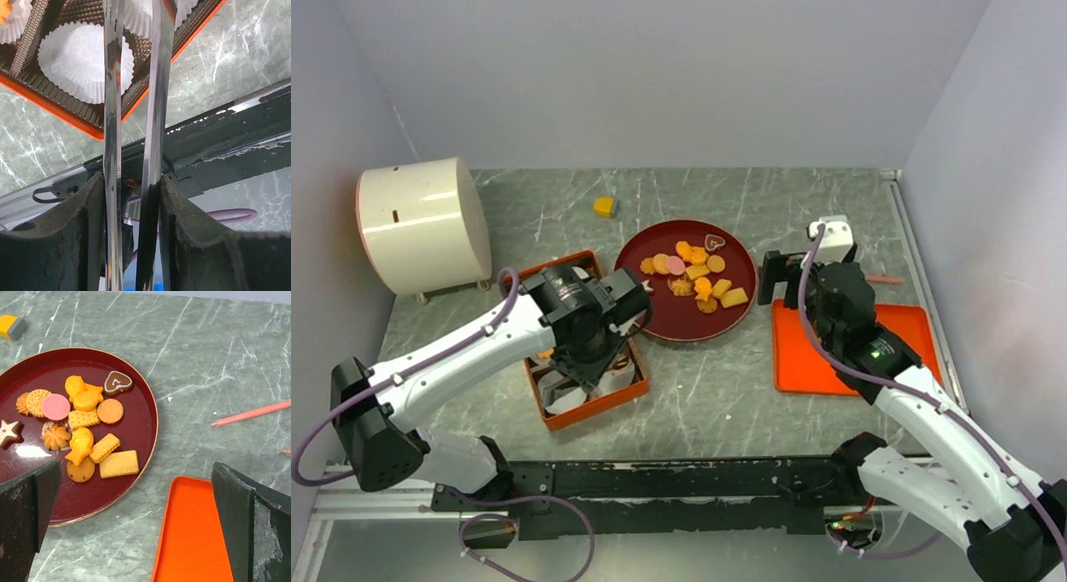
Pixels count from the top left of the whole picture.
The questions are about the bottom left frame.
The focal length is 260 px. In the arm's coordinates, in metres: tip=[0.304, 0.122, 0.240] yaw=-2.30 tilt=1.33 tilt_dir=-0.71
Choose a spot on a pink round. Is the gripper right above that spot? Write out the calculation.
Pink round: at (56, 406)
Going straight down, the gripper lands at: (154, 525)
Offset right in the picture ≈ -0.154 m
Offset up in the picture ≈ 0.179 m
Picture right, in the arm's axes = (cos(yaw), sin(yaw)) = (cos(-2.30), sin(-2.30)) = (-0.666, -0.746)
Picture up, in the arm's axes = (-sin(yaw), cos(yaw)) = (0.746, -0.666)
Move = offset right × picture right + offset up × picture up = -0.154 × (-0.666, -0.746) + 0.179 × (0.746, -0.666) = (0.236, -0.004) m
Goal = tip + move = (0.304, 0.122) + (0.236, -0.004) = (0.540, 0.118) m
Distance to move = √(0.236² + (-0.004)²) = 0.236 m
Lined up (within 0.02 m)? 0.236 ≥ 0.02, so no
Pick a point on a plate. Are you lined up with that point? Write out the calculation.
Plate: at (135, 430)
Going straight down, the gripper lands at: (154, 525)
Offset right in the picture ≈ -0.027 m
Offset up in the picture ≈ 0.140 m
Picture right, in the arm's axes = (cos(yaw), sin(yaw)) = (cos(-2.30), sin(-2.30)) = (-0.666, -0.746)
Picture up, in the arm's axes = (-sin(yaw), cos(yaw)) = (0.746, -0.666)
Move = offset right × picture right + offset up × picture up = -0.027 × (-0.666, -0.746) + 0.140 × (0.746, -0.666) = (0.122, -0.073) m
Goal = tip + move = (0.304, 0.122) + (0.122, -0.073) = (0.426, 0.049) m
Distance to move = √(0.122² + (-0.073)²) = 0.142 m
Lined up (within 0.02 m)? 0.142 ≥ 0.02, so no
